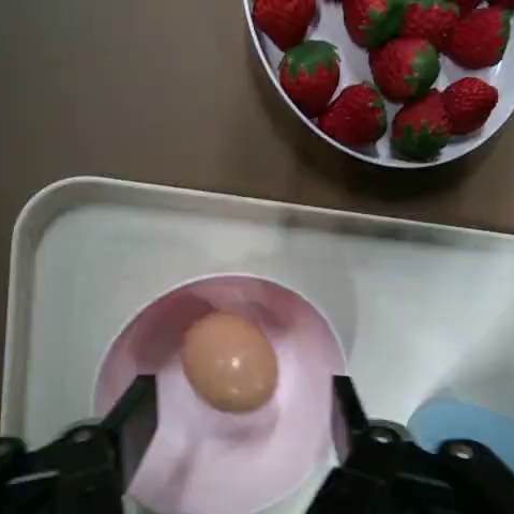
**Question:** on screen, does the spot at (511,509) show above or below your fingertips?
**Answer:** The spot at (511,509) appears below the fingertips in the 2D image.

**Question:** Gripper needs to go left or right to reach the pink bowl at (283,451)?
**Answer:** Right, as far as I can tell.

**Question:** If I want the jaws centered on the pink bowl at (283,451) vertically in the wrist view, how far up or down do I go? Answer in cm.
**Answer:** Moving 6.1 centimetres down aligns it.

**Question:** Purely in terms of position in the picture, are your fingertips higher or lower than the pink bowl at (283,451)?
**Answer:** The fingertips are higher in the picture.

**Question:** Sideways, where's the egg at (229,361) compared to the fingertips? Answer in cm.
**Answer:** 0.8 centimetres left.

